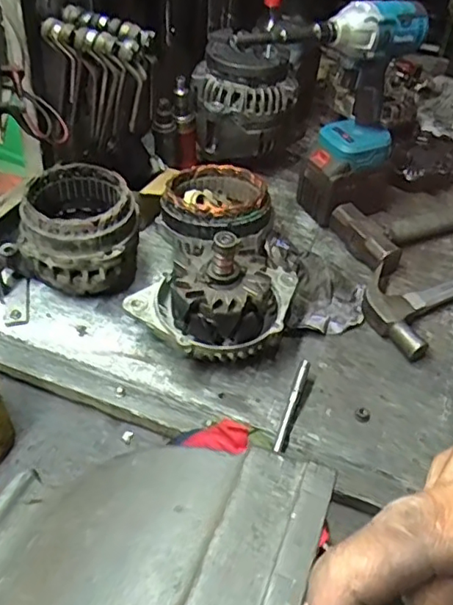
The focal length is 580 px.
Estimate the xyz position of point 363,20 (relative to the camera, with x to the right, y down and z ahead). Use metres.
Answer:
(0.155, -0.319, 0.640)

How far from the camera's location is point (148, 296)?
2.070 ft

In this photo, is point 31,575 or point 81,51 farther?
point 81,51

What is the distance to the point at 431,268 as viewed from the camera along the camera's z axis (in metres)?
0.799

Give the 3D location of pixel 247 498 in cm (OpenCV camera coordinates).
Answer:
(1.0, 9.3, 27.6)

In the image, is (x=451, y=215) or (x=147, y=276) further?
(x=451, y=215)

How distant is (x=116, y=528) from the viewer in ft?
0.937

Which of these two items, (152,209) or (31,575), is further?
(152,209)

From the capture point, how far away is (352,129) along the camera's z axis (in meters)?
0.784

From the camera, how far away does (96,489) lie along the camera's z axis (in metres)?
0.313

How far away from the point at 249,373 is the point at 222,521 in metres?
0.379

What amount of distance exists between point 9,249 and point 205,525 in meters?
0.521

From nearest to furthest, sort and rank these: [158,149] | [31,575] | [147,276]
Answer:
[31,575] → [147,276] → [158,149]

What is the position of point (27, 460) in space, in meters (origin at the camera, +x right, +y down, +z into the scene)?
(-0.202, 0.160, 0.592)

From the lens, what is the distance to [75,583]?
0.268 metres

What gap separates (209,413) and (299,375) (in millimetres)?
103

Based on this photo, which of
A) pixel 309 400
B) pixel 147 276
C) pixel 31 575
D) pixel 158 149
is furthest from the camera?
pixel 158 149

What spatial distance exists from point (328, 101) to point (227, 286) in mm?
653

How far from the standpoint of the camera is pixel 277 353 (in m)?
0.662

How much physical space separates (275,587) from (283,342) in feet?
1.436

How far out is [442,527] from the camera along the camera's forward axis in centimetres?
15.4

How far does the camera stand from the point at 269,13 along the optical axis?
3.343 ft

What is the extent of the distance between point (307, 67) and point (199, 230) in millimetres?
561
